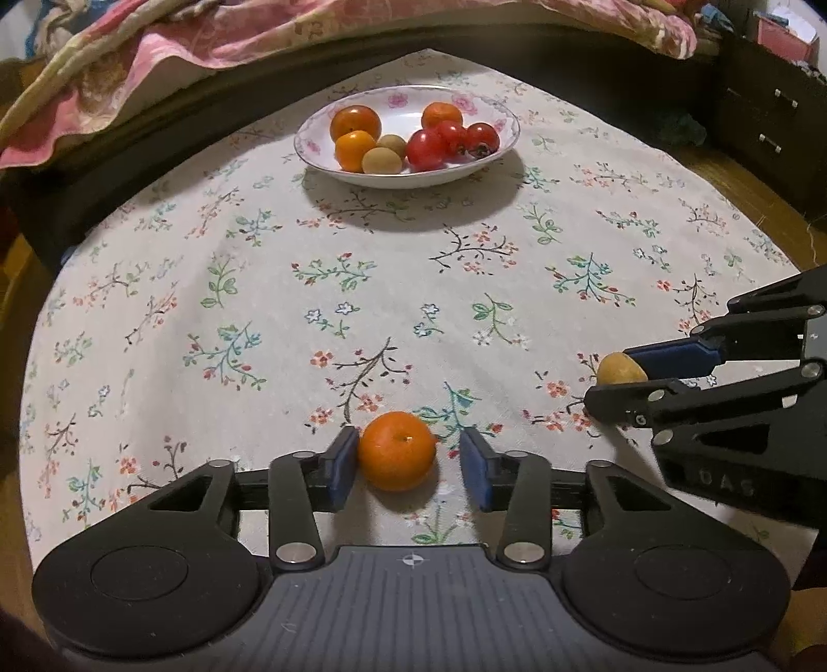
> How wide does the hand have to open to take the small orange at (x=397, y=446), in cm? Digits only.
2.9
> what is distance of the plate to the camera
Use cm. Digits only.
32.5
